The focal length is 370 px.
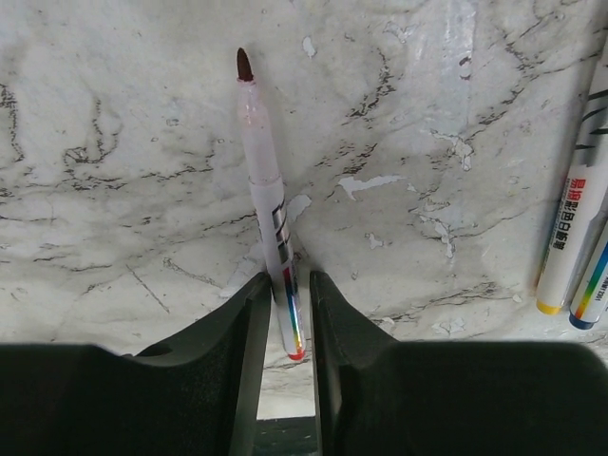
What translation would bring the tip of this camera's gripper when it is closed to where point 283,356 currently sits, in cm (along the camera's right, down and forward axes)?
(-0.5, 4.5, 4.1)

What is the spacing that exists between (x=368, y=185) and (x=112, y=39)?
0.080 meters

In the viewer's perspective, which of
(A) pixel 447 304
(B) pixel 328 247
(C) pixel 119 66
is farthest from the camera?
(A) pixel 447 304

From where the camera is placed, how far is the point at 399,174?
0.382 ft

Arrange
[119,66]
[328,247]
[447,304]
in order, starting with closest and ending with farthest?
[119,66]
[328,247]
[447,304]

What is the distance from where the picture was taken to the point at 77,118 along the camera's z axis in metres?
0.104

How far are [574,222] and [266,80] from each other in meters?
0.104

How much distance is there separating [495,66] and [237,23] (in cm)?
6.5

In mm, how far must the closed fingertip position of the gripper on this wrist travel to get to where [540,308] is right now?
103

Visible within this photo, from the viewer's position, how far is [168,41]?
91 millimetres

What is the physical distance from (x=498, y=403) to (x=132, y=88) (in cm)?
10.7

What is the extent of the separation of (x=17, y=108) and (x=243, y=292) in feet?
0.269

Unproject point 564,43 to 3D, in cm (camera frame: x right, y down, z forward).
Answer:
(6.3, -4.7, 9.0)

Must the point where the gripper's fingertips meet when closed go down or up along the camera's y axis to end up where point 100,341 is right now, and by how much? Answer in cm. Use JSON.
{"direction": "down", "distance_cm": 3.5}

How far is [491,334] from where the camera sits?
176 mm

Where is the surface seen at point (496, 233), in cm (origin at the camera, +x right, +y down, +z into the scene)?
(6.8, 0.0, 13.3)

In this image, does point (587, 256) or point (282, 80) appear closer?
point (282, 80)

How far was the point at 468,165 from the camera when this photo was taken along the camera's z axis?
4.49 inches

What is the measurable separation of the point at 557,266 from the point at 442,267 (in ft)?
0.127

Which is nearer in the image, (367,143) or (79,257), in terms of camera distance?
(367,143)

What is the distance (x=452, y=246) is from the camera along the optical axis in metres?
0.137

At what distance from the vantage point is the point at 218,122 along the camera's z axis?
0.344 ft

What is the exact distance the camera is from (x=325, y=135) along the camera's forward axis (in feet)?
0.353

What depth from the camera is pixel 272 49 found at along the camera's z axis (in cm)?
9.2

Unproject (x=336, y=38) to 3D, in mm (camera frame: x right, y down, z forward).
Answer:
(7, -47, 90)

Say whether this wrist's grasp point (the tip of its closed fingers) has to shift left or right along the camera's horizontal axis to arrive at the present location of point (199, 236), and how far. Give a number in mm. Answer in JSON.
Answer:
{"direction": "left", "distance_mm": 32}

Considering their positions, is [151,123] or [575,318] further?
[575,318]
